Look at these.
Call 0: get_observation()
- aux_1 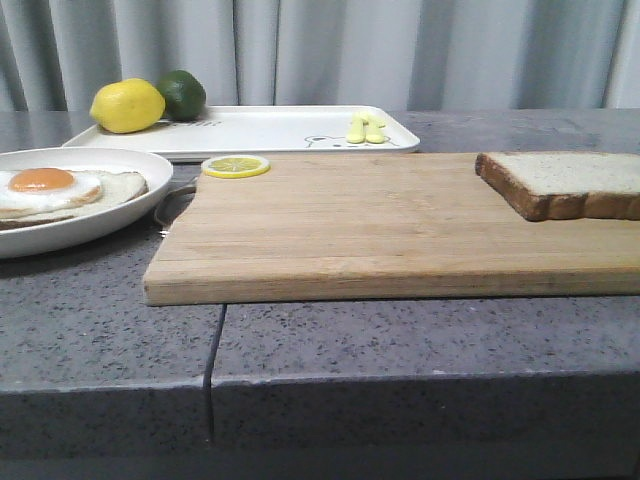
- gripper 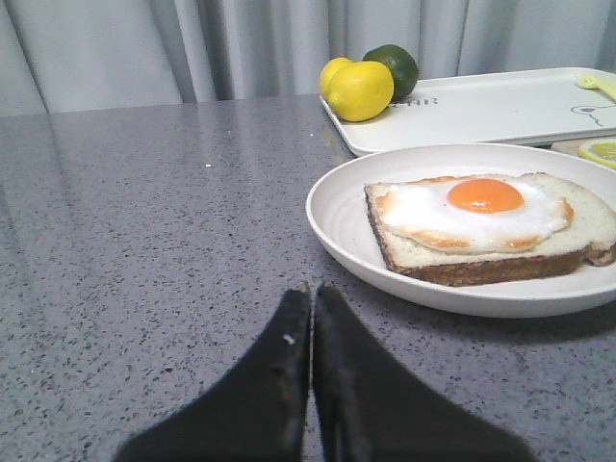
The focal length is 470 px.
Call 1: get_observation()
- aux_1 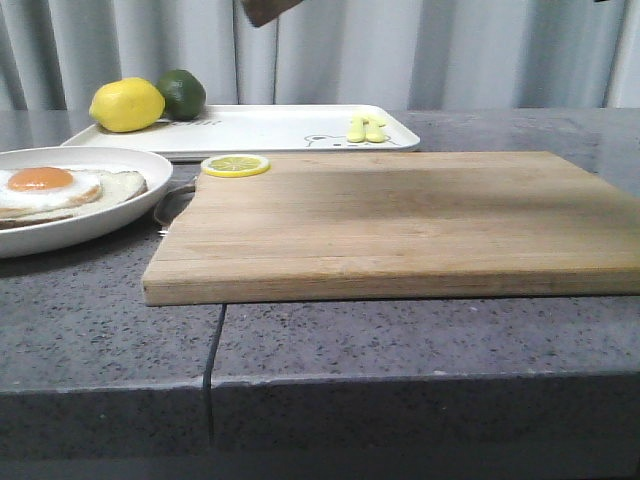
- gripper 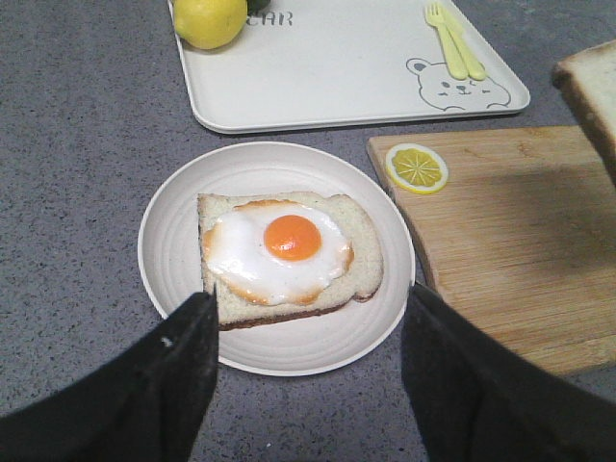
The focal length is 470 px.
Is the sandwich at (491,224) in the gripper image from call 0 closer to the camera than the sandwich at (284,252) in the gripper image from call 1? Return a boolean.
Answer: true
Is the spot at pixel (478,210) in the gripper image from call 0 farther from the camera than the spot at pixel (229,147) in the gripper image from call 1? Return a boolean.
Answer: false
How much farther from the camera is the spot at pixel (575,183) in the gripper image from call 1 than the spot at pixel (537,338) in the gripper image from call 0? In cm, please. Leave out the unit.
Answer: 24.0
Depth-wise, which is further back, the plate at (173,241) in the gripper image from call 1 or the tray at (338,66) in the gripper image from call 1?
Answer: tray
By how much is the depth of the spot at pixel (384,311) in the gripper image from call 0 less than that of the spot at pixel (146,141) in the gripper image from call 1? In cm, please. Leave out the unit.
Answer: 18.0
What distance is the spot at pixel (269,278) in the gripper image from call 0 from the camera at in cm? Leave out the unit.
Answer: 26.5
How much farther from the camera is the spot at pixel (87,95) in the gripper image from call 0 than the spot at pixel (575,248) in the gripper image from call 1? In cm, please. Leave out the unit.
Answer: 28.4
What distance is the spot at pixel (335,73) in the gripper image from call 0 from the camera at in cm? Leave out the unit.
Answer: 52.7
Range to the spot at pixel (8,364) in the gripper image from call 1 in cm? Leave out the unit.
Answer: 28.3
